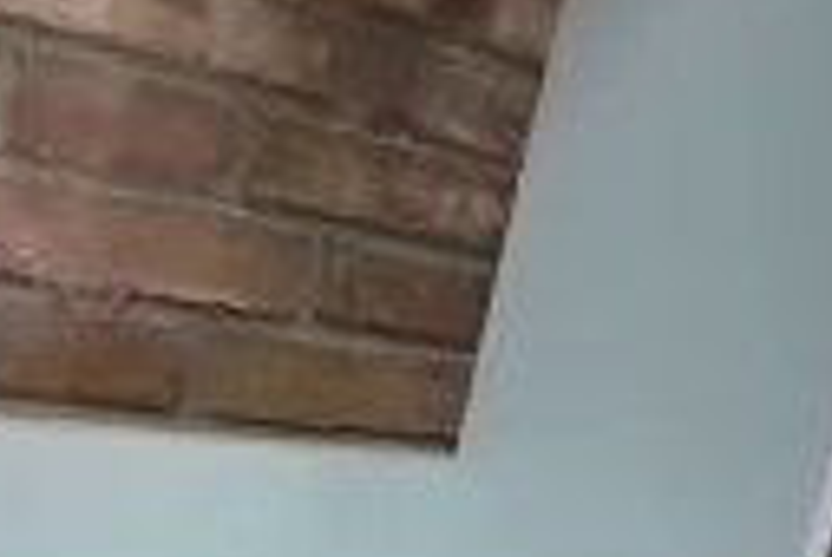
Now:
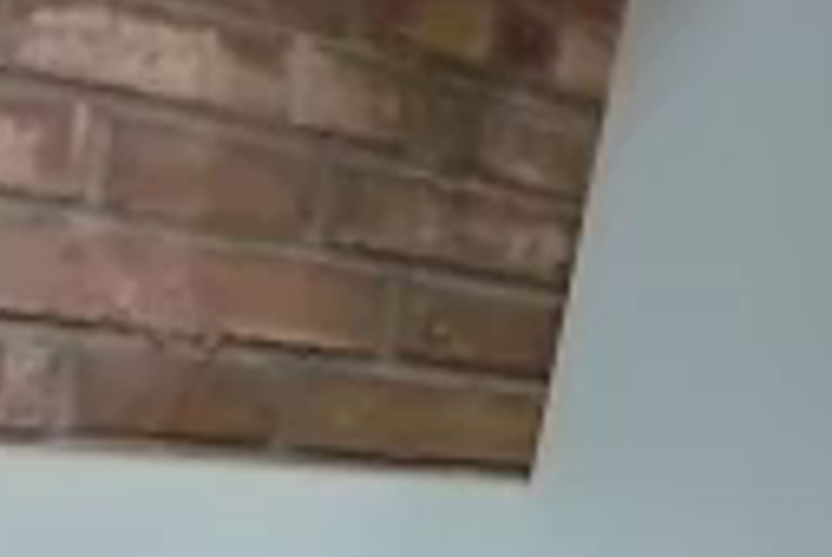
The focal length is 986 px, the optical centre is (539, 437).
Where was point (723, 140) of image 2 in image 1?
[673, 105]
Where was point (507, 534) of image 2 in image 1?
[428, 510]
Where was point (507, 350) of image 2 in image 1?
[432, 317]
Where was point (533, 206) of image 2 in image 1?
[465, 166]
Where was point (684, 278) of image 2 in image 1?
[626, 248]
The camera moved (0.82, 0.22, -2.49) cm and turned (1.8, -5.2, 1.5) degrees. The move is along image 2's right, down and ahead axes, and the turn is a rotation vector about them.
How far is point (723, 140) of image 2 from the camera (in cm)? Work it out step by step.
Match in image 1: (673, 105)
Lens distortion: too large to triangulate
Estimated depth ≈ 44.0 cm
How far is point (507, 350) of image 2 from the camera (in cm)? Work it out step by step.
Match in image 1: (432, 317)
Lens distortion: small
With the camera's turn undone = (432, 317) rotated by (-1.8, 5.2, -1.5) degrees = (519, 351)
Disparity in x = 519 − 507 = 12 px
Pixels from centre = 519 − 539 = -20 px
Depth = (focal length × move right − pixels from centre × move ahead) / disparity = (986 × 0.82 − (-20) × (-2.49)) / 12 = (808.52 − 49.8) / 12 = 758.72 / 12 = 63.2 cm
